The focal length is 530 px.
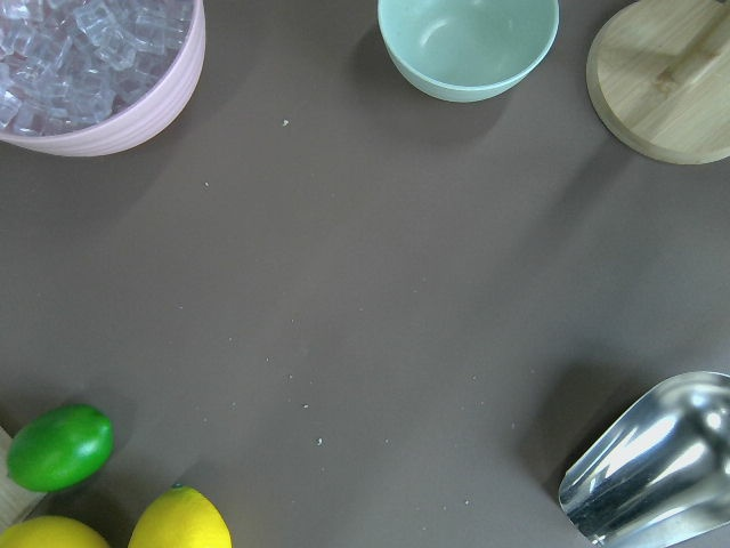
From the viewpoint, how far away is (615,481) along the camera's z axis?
36.2 centimetres

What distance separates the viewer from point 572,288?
0.406m

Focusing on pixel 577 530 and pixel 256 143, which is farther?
pixel 256 143

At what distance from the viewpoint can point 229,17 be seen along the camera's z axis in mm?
461

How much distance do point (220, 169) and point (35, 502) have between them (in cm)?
28.3

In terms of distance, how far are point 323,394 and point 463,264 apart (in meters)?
0.147

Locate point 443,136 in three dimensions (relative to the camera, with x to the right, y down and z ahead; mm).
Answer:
(63, -112, 433)

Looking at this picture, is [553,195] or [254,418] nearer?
[254,418]

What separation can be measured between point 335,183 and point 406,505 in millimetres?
250

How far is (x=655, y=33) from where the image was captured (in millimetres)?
434

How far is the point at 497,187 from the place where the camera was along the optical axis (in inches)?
16.67

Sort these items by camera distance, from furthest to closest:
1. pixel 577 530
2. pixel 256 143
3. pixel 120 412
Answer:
pixel 256 143 > pixel 120 412 > pixel 577 530

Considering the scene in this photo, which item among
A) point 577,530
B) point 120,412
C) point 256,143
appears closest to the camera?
point 577,530

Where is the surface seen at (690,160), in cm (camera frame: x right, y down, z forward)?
(25.8, -8.9, 41.8)

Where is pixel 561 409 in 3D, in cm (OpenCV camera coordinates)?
(14.4, 10.1, 38.9)

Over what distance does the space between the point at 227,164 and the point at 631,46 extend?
34.6 cm

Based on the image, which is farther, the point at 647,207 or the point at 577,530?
the point at 647,207

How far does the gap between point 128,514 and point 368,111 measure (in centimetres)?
36.0

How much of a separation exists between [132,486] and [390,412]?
19.6 cm

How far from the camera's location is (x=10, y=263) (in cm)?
42.1

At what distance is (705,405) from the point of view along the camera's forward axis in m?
0.362

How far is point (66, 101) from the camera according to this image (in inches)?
15.59

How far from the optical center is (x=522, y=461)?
382 millimetres
